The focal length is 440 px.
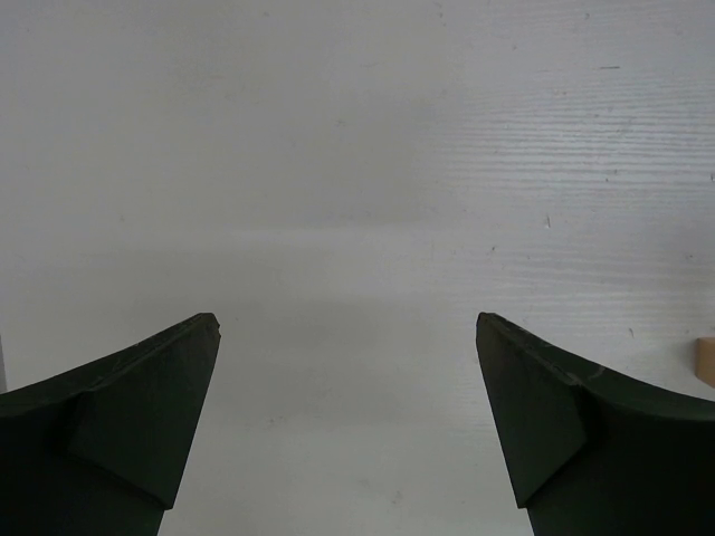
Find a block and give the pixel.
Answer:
(706, 363)

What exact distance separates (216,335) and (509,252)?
17.3 cm

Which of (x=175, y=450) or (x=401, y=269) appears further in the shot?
(x=401, y=269)

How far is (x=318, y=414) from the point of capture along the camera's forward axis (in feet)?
0.926

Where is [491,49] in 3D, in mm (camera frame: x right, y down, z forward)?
(72, -124, 239)

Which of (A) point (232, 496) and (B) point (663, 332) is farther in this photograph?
(A) point (232, 496)

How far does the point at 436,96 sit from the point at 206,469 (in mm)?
283

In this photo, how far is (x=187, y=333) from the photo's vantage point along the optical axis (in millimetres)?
127

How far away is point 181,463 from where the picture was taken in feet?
0.402

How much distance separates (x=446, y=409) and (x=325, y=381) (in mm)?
77

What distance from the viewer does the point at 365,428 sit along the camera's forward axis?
27.9cm

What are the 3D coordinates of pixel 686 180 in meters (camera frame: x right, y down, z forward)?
(0.178, -0.051, 0.236)

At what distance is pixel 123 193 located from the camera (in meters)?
0.277

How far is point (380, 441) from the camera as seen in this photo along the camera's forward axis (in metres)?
0.280

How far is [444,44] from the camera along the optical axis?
241 mm

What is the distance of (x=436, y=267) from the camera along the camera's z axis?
0.851ft

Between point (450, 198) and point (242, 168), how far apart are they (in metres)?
0.126

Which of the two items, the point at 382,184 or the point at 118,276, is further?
the point at 118,276
